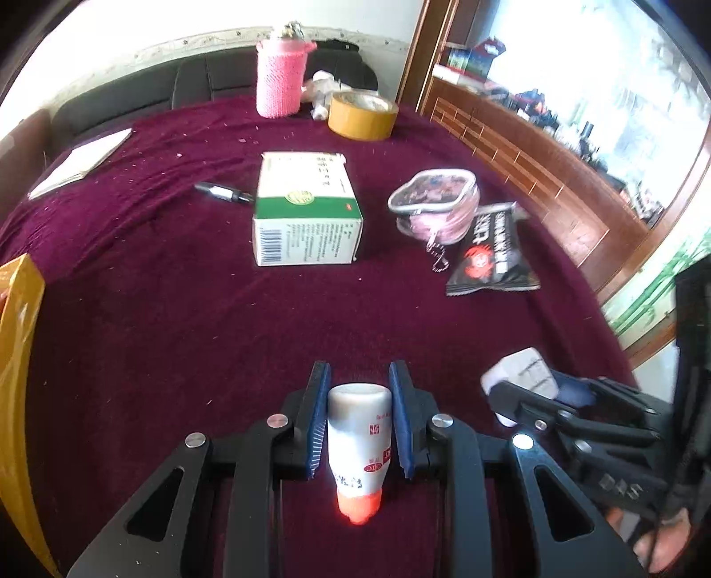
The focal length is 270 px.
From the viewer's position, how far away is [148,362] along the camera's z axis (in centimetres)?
12.9

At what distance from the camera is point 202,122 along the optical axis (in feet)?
1.103

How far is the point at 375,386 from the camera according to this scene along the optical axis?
10.8cm

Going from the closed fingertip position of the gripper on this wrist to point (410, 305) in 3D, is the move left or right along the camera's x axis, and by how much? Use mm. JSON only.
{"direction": "right", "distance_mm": 39}

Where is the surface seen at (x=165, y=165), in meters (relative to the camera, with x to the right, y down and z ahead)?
(-0.242, -0.171, 0.250)

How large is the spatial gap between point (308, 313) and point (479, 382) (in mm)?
124

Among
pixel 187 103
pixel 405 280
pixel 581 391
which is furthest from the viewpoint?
pixel 187 103

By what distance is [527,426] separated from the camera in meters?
0.108

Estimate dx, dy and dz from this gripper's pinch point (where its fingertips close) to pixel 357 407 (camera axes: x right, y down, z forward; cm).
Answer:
(0.1, 0.6, -3.2)

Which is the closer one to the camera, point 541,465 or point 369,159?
point 541,465

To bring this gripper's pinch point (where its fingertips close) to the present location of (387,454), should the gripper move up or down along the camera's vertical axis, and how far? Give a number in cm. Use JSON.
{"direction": "down", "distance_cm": 3.1}

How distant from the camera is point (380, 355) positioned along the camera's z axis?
166mm

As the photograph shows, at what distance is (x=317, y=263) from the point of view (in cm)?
19.8

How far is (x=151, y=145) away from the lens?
28.0 cm

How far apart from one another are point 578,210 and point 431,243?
766 mm

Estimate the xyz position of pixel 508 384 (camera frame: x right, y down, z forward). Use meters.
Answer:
(0.083, 0.046, 0.128)

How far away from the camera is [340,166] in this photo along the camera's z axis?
0.213 meters

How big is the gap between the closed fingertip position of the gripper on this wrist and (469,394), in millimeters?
83

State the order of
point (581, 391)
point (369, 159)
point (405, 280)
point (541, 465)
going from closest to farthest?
point (541, 465)
point (581, 391)
point (405, 280)
point (369, 159)

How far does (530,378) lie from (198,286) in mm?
226

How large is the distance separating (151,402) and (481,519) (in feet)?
0.543

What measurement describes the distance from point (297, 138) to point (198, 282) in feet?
0.874

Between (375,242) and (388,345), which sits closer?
(388,345)

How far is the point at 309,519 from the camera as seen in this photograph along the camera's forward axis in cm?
10.3

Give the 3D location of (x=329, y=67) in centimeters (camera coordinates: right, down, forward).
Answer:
(-14.0, -119.9, 101.6)

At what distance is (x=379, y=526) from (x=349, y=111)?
451 mm

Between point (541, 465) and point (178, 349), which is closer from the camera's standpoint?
point (541, 465)
